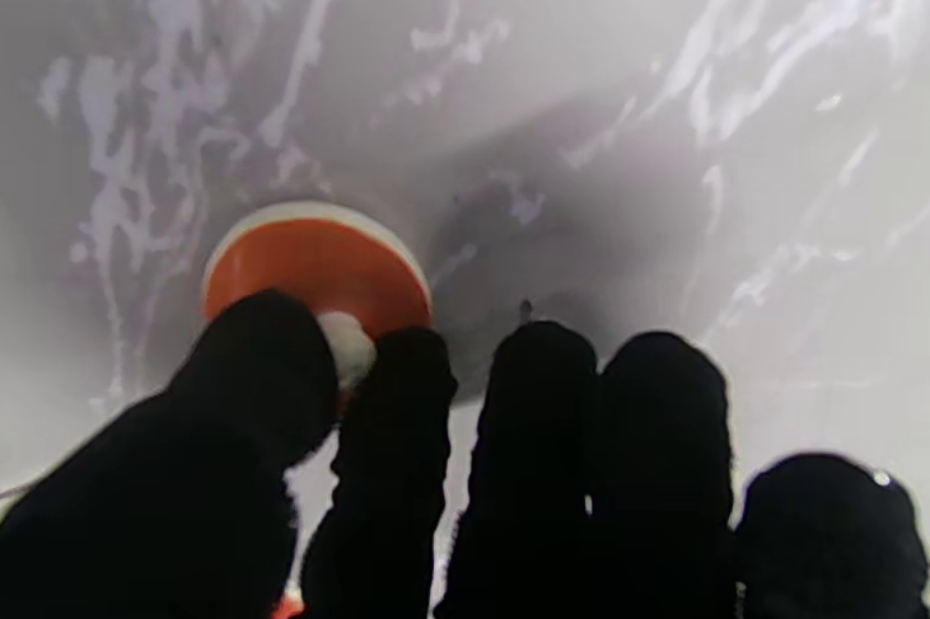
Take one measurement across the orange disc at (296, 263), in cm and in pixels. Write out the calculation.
Real size ≈ 3.3 cm
Edge pixels: (213, 254), (423, 279)
Apparent size = sqrt((423 - 213)^2 + (279 - 254)^2) = 211 px
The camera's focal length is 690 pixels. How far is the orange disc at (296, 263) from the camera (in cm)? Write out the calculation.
Depth = focal length * real size / apparent size = 690 * 3.3 / 211 = 10.8 cm
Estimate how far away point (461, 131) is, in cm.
9.5
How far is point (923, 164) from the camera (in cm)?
9.9
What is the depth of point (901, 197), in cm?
10.5
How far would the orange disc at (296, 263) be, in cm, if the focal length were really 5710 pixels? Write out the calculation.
Depth = focal length * real size / apparent size = 5710 * 3.3 / 211 = 89.3 cm
